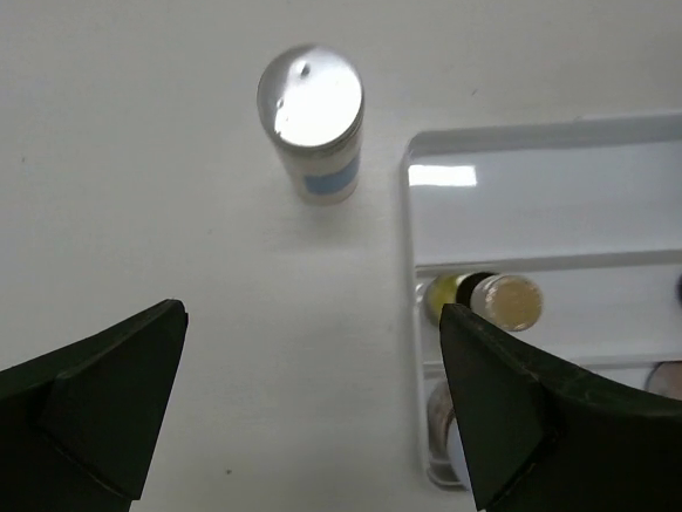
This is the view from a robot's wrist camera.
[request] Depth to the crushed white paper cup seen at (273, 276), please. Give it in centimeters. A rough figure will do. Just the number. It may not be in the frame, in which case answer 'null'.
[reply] null
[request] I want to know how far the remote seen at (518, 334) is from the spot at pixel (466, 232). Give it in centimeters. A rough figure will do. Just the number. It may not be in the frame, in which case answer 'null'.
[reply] null
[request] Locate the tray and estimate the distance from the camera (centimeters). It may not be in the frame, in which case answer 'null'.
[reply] (546, 199), 38 cm
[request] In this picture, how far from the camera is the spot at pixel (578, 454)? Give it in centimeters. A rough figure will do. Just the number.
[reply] 7
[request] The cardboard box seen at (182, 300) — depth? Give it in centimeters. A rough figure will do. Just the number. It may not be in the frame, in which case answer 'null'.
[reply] null
